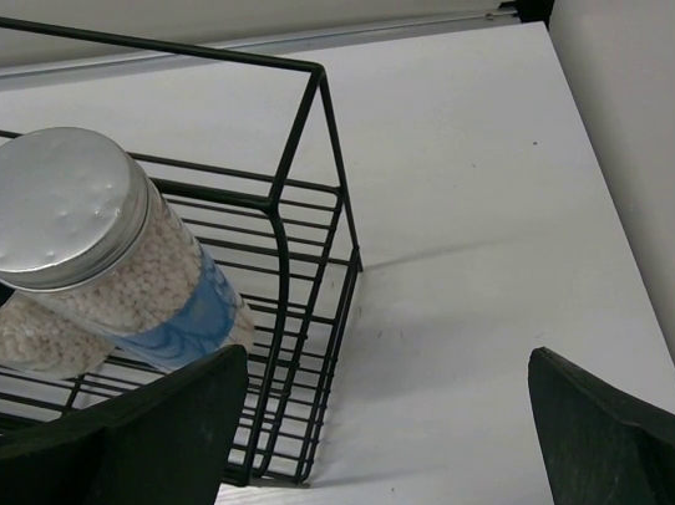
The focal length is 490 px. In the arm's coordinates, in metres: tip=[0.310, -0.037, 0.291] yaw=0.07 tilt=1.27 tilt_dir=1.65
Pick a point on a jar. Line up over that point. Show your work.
Jar: pixel (90, 239)
Spot straight below the gripper: (404, 446)
Error right in the picture ≈ -0.093 m
Error up in the picture ≈ 0.033 m
Picture right, in the arm's axes = (cos(yaw), sin(yaw)) = (cos(0.07), sin(0.07)) = (0.998, 0.070)
Picture up, in the arm's axes = (-sin(yaw), cos(yaw)) = (-0.070, 0.998)
Move = error right × picture right + error up × picture up = -0.093 × (0.998, 0.070) + 0.033 × (-0.070, 0.998) = (-0.095, 0.026) m
Target = tip + move = (0.310, -0.037) + (-0.095, 0.026) = (0.215, -0.011) m
Distance to move = √((-0.095)² + 0.026²) = 0.098 m
Lined up already (within 0.02 m)? 0.098 ≥ 0.02, so no
